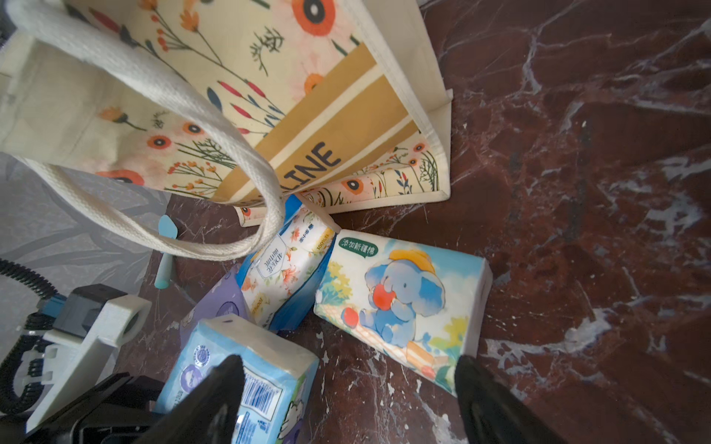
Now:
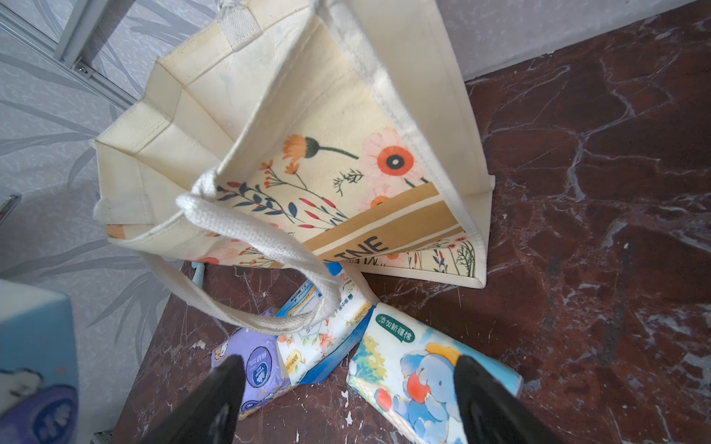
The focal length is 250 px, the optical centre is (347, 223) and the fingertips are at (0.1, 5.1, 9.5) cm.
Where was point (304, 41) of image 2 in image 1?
out of view
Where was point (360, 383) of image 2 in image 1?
[326, 308]
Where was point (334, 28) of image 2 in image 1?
out of view
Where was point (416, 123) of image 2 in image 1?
out of view
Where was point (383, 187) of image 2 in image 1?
[312, 58]
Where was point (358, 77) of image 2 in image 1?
out of view
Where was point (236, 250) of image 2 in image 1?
[162, 164]
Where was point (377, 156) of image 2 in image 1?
[292, 2]
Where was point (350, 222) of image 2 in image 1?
[288, 120]
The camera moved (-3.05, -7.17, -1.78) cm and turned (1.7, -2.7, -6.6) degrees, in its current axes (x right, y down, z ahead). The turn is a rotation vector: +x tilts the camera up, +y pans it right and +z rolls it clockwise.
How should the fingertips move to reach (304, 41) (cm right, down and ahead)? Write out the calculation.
In image 1: out of view, so can't triangulate
Estimated depth: about 9.3 cm
Right of the camera: about -1.6 cm
Down from the camera: about -6.4 cm
From the fingertips = (right, down, depth) - fingertips = (-1.6, -6.4, 9.3) - (0.1, 5.1, 9.5) = (-1.7, -11.5, -0.2) cm
Between the fingers? no
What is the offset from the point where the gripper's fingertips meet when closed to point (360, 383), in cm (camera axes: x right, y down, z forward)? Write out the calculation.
In image 1: (326, 308)
Lens distortion: small, but non-square pixels can throw off triangulation
Estimated depth: about 25.7 cm
Right of the camera: about 1.3 cm
Down from the camera: about 15.3 cm
From the fingertips = (right, down, depth) - fingertips = (1.3, 15.3, 25.7) - (0.1, 5.1, 9.5) = (1.2, 10.2, 16.2) cm
Between the fingers? no
